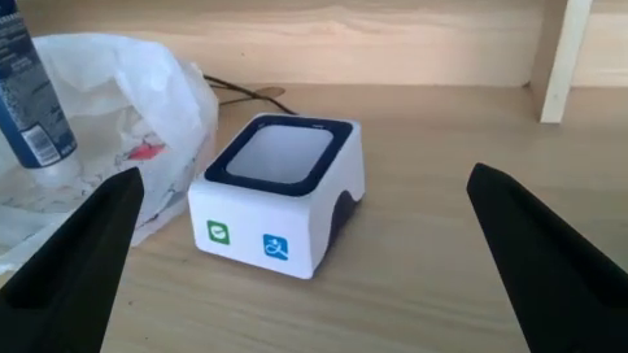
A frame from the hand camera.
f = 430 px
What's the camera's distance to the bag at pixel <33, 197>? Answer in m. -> Approximately 0.41 metres
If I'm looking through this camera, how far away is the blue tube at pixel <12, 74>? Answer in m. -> Approximately 0.37 metres
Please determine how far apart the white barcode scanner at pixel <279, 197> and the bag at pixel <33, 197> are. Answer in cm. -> Approximately 30 centimetres
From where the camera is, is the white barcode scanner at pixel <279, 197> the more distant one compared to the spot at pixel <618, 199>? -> No
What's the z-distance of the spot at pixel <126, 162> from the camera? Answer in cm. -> Approximately 46 centimetres
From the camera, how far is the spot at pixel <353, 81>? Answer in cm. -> Approximately 60 centimetres
